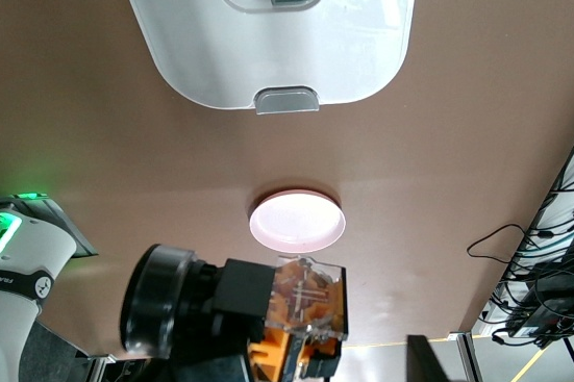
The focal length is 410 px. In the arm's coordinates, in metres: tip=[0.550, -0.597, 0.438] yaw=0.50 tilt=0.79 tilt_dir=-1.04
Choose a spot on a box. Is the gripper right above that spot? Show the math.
Box: pixel (265, 20)
Where the gripper would land: (299, 339)
Error right in the image ~ -0.026 m
Error up in the image ~ 0.000 m
Image right, in the arm's axes = (cos(yaw), sin(yaw)) = (cos(0.50), sin(0.50)) = (0.878, 0.479)
Image up, in the arm's axes = (-sin(yaw), cos(yaw)) = (-0.479, 0.878)
Move = error right * image right + error up * image up = -0.026 * (0.878, 0.479) + 0.000 * (-0.479, 0.878) = (-0.023, -0.012) m
Target = tip + move = (0.550, -0.597) + (-0.023, -0.012) = (0.527, -0.609) m
Length of the move = sqrt((-0.023)**2 + (-0.012)**2) = 0.026 m
Lined up (within 0.02 m)? 0.026 >= 0.02, so no
